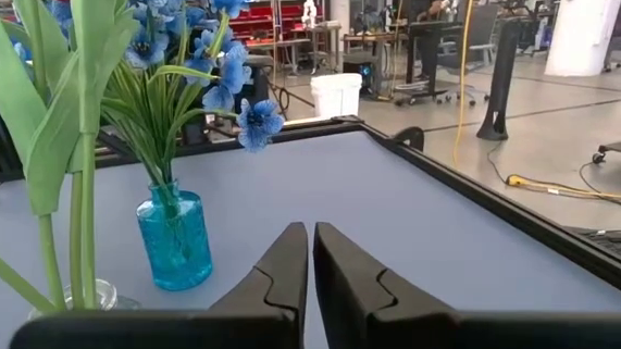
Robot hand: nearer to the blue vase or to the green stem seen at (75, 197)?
green stem
